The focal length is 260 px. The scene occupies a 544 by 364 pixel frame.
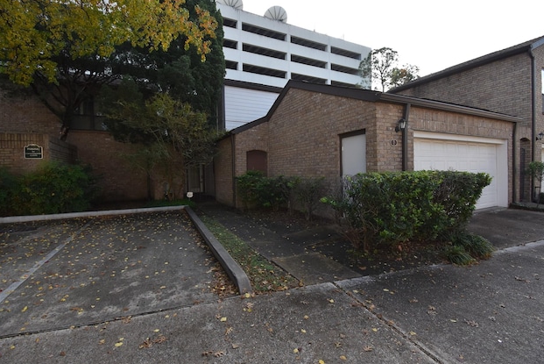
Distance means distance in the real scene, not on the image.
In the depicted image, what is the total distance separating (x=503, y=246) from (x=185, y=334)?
20.0ft

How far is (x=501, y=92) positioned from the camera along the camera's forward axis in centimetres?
1068

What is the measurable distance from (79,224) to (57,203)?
1610 mm

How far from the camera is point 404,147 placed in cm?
618

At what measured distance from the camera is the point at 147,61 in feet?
34.8

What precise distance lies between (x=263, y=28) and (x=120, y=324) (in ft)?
125

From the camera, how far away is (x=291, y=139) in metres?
9.36

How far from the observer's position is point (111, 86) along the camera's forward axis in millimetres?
11407

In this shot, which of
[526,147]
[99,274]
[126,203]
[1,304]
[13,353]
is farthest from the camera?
[126,203]

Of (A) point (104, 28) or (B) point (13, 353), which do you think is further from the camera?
(A) point (104, 28)

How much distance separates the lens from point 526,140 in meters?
9.96

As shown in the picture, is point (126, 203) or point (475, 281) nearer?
point (475, 281)

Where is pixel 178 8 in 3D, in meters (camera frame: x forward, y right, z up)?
(6.23, -2.27, 4.20)

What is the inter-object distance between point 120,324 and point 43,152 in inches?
359

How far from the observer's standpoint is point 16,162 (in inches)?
333

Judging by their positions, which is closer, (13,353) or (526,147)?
(13,353)

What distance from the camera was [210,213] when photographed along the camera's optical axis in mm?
9670

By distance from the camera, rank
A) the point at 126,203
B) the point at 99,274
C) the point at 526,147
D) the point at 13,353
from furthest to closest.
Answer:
the point at 126,203 → the point at 526,147 → the point at 99,274 → the point at 13,353

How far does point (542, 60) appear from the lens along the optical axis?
1030 cm

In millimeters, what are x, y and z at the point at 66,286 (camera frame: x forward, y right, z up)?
(3682, -2953, -1495)

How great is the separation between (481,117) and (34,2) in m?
12.0

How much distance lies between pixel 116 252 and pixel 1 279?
1.64m

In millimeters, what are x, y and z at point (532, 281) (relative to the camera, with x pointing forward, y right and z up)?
(3628, 3618, -1389)
